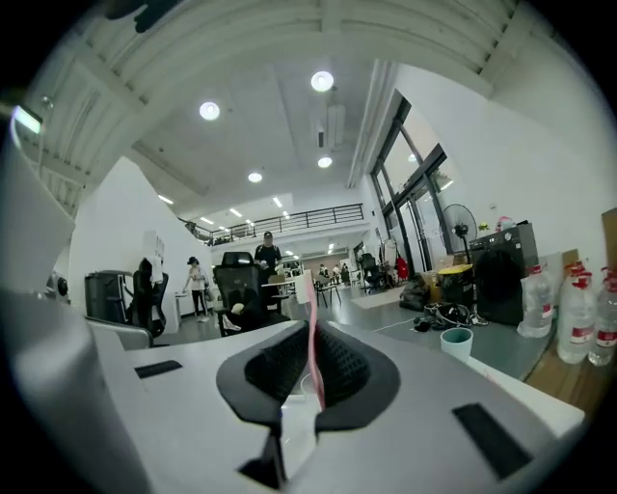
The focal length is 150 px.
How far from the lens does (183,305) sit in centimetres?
308.3

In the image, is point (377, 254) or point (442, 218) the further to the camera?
point (377, 254)

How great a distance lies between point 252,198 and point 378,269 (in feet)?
21.535

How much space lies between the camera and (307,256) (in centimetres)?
805.3

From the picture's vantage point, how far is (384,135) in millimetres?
3655

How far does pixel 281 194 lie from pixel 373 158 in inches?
172.12

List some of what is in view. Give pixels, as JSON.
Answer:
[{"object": "teal cup", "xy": [455, 343]}, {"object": "pink toothbrush", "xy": [312, 333]}]

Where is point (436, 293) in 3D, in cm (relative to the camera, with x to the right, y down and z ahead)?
(193.1, 68.1, 185.2)

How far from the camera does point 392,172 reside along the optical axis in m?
4.088

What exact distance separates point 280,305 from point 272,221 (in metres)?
6.218

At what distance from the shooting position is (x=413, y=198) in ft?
11.159

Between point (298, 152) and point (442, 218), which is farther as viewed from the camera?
point (298, 152)

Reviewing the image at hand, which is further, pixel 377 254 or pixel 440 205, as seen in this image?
pixel 377 254

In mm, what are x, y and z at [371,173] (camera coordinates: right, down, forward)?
(2452, -3259, 5507)

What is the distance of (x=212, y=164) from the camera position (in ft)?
16.082

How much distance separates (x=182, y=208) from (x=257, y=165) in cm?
552.1

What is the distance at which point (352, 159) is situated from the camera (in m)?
5.614

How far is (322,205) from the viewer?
6729 mm
